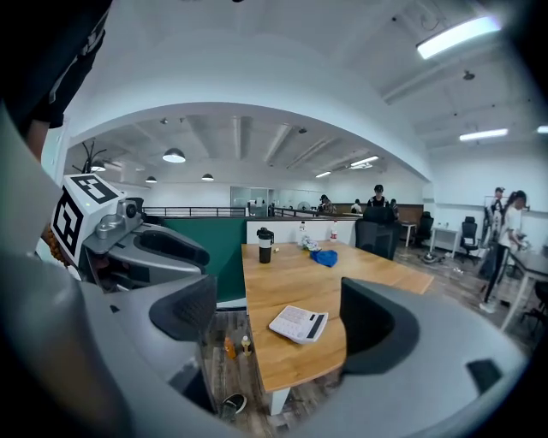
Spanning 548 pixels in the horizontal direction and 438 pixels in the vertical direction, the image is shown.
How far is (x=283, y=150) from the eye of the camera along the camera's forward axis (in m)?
4.962

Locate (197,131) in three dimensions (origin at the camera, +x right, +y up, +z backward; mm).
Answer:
(-2513, 2745, -3343)

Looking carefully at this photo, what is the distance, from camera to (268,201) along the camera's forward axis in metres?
6.827

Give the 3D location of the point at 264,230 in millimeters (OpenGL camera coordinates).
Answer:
(-67, -82, -747)

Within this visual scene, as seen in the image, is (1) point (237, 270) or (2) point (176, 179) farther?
(2) point (176, 179)

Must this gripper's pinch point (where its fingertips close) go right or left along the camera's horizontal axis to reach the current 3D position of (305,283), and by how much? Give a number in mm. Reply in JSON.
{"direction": "right", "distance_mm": 145}

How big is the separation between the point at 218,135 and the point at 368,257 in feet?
16.609

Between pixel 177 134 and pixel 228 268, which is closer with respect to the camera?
pixel 228 268

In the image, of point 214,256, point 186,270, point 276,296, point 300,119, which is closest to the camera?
point 186,270

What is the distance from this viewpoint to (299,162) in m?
5.608

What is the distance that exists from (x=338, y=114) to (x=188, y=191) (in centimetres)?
667.4

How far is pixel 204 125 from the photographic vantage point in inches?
123.75

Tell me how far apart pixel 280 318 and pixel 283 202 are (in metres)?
6.469

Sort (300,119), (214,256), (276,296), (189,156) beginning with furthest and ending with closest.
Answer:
(189,156) → (300,119) → (214,256) → (276,296)

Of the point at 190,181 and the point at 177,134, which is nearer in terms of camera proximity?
the point at 177,134

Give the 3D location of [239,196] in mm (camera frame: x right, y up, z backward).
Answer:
(-1836, 1026, -6370)

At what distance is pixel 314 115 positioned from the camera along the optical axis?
123.4 centimetres

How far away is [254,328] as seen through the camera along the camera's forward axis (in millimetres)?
309

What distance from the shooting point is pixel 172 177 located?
5.217 metres

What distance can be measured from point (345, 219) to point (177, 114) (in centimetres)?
224.4

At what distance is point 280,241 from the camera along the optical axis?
46.90 inches

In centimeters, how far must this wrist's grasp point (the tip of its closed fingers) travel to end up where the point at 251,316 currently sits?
37.5

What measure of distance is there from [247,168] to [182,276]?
668.6 centimetres

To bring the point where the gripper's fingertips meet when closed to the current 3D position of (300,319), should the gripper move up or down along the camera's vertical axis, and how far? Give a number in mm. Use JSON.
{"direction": "down", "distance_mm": 258}

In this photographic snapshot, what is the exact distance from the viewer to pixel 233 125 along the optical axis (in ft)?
11.050

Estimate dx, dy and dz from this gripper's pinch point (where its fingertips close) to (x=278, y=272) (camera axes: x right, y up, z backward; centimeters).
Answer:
(2.3, -24.6, -55.3)

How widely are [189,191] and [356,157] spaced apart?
7.569m
